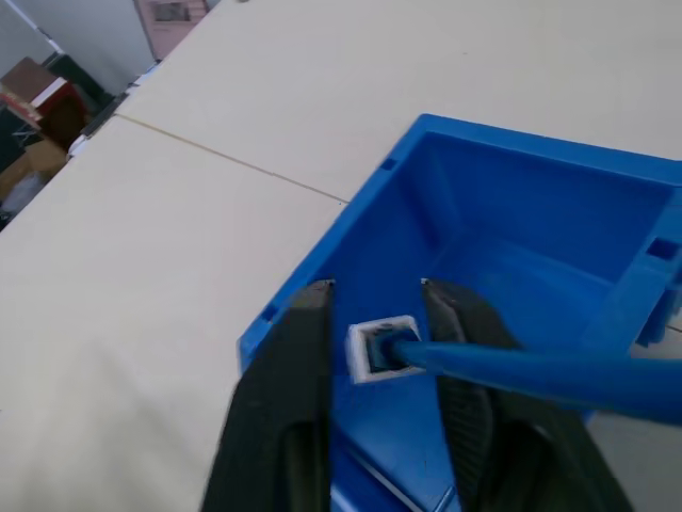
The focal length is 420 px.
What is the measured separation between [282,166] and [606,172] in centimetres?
27.3

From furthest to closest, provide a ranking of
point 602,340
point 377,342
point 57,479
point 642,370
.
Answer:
point 57,479 → point 602,340 → point 377,342 → point 642,370

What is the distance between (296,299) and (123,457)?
27.3 centimetres

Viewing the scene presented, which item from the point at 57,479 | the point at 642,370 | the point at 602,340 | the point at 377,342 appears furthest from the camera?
the point at 57,479

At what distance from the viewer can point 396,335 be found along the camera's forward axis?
0.300 feet

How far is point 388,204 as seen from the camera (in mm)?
201

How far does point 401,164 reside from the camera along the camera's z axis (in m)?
0.196

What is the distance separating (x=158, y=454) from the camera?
0.894 feet

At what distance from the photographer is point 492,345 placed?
6.8cm

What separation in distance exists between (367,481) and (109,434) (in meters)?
0.209

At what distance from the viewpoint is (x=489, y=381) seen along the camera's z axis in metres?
0.058

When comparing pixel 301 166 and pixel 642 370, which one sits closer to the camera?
pixel 642 370

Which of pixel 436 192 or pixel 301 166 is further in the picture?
pixel 301 166

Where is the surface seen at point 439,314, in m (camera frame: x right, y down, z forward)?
(0.020, 0.012, 0.083)

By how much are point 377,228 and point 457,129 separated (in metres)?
0.058

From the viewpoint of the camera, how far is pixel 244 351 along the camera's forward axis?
7.13 inches

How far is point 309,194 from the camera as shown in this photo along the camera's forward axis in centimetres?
34.0

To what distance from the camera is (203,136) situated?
473 millimetres

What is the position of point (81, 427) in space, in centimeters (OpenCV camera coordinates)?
(-19.4, 13.1, 31.7)

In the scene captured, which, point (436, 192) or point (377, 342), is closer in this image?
point (377, 342)

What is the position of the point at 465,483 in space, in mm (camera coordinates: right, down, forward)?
(22, 40, 72)
